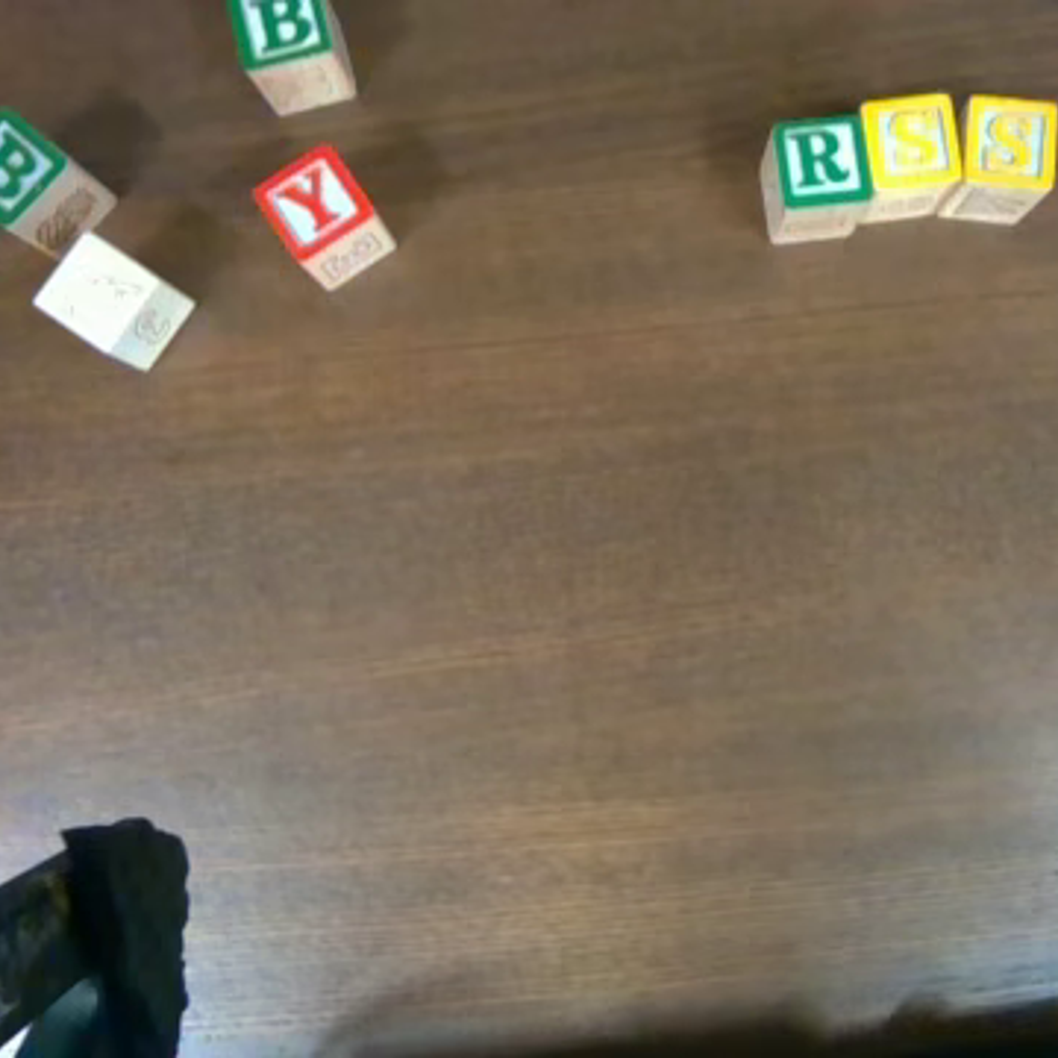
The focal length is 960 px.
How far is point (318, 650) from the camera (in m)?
0.329
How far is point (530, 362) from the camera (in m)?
0.338
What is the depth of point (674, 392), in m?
0.338
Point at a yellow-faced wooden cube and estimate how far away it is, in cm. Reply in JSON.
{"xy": [1012, 127], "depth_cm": 31.6}
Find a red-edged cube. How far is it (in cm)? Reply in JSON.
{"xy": [312, 201], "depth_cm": 30.8}
